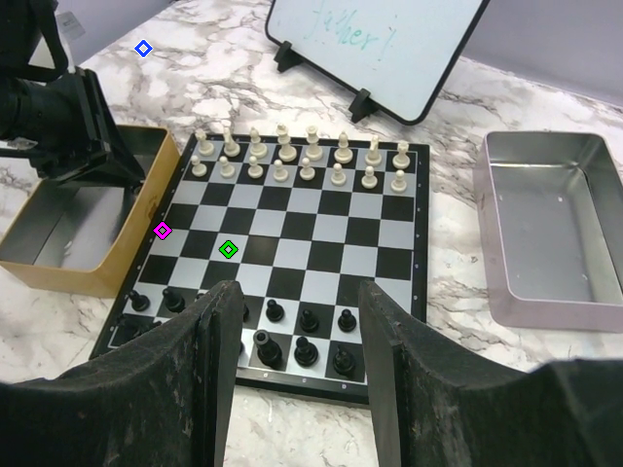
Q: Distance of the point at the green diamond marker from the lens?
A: approximately 411 mm
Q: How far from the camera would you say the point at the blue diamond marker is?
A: approximately 666 mm
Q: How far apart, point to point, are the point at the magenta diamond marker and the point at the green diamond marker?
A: approximately 78 mm
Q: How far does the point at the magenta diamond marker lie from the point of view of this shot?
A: approximately 433 mm
